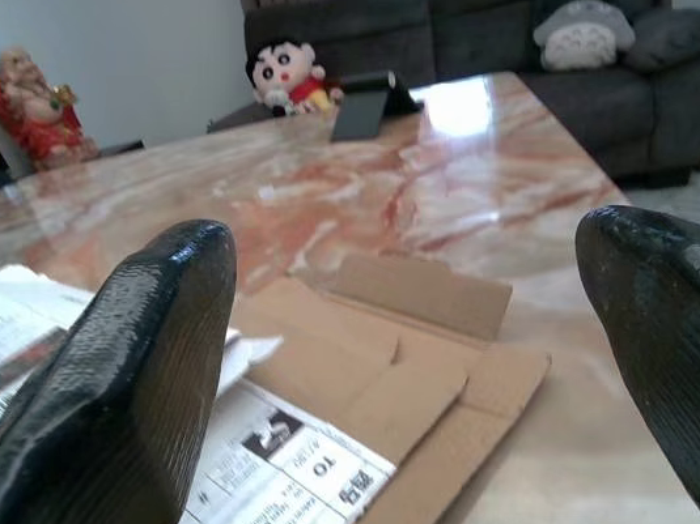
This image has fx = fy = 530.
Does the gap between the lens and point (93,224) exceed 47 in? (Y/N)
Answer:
N
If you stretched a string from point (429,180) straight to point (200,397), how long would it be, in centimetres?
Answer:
38.1 cm
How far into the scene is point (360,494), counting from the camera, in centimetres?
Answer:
16.9 cm
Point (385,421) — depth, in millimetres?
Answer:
195 mm
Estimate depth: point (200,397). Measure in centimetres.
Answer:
7.8 cm
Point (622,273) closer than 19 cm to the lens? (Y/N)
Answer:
Y
